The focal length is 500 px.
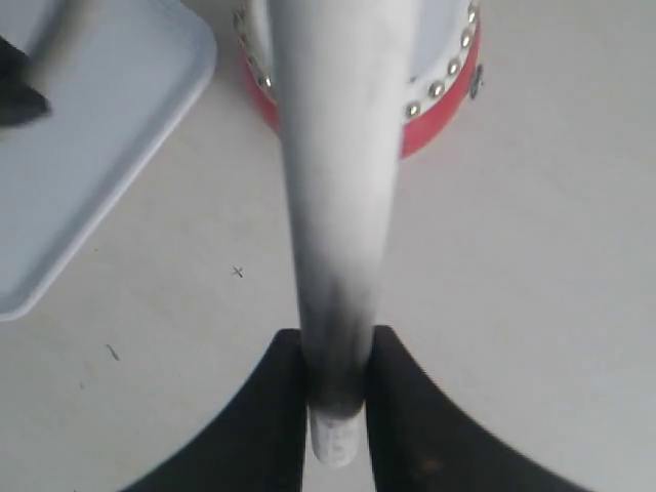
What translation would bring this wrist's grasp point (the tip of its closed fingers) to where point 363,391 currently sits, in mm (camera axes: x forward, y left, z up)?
(-10, -7, -2)

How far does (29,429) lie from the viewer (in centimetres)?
36.2

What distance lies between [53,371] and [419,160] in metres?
0.299

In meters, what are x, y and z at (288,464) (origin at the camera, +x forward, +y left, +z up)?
(0.080, 0.006, -0.038)

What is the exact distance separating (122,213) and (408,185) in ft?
0.673

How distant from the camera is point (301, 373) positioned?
0.102 metres

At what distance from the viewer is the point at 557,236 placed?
33.9cm

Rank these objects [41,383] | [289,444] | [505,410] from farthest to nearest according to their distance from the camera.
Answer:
[41,383]
[505,410]
[289,444]

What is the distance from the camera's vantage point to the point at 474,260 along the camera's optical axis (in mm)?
343

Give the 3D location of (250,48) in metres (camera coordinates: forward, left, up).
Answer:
(0.259, 0.038, 0.090)

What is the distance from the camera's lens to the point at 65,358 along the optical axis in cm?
36.4

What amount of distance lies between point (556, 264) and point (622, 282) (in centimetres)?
4.3

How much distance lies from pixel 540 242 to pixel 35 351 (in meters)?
0.361

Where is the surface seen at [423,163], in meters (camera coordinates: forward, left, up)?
(0.349, -0.067, 0.043)

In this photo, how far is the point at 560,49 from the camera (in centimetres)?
34.3

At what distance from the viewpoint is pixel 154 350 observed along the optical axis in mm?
358

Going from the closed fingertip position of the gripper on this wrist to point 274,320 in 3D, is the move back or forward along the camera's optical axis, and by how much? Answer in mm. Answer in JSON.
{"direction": "forward", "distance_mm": 232}

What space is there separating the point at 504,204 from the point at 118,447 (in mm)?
315

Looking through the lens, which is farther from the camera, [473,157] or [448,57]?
[473,157]

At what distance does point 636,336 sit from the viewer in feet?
1.087

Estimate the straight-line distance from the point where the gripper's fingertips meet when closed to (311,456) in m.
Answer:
0.254

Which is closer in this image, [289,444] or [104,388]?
[289,444]

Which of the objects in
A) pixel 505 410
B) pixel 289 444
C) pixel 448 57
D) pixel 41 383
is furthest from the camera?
pixel 41 383

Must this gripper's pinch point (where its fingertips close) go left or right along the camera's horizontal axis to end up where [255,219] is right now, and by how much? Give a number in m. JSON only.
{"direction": "left", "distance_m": 0.051}

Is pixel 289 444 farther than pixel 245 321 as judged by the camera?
No

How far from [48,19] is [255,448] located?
40.1 centimetres

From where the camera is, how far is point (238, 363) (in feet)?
1.158
